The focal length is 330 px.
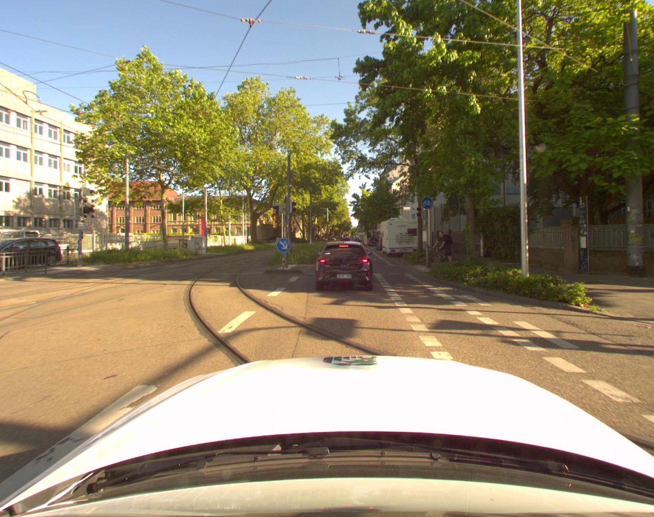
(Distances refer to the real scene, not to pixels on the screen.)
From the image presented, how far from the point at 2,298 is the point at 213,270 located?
26.6ft

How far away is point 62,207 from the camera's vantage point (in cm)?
5539

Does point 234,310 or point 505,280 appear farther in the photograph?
point 505,280

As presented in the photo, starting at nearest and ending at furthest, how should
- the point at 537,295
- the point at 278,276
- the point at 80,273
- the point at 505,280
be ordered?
the point at 537,295 → the point at 505,280 → the point at 278,276 → the point at 80,273

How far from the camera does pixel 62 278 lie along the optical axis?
47.5 ft

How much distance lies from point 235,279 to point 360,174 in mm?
13540

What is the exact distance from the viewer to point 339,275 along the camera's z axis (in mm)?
8994

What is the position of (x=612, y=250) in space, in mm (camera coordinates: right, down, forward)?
(10311, -268, 11275)

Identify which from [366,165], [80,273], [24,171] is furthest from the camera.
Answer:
[24,171]

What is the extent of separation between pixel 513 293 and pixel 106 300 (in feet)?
34.4

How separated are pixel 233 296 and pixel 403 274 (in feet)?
25.8

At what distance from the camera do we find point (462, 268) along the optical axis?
432 inches

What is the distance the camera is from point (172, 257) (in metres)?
24.4

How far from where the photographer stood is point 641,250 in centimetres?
998

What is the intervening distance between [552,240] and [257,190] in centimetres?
3983

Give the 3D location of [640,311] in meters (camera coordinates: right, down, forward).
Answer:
(6.56, 1.08, 6.61)

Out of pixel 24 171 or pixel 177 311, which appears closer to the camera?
pixel 177 311

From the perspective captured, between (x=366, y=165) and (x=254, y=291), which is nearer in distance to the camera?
(x=254, y=291)

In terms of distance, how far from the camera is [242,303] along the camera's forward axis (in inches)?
321

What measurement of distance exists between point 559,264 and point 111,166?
26.4m

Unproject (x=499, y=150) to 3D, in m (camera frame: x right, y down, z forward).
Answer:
(7.06, -4.34, 12.70)

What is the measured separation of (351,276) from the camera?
29.5ft

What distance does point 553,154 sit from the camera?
34.9ft
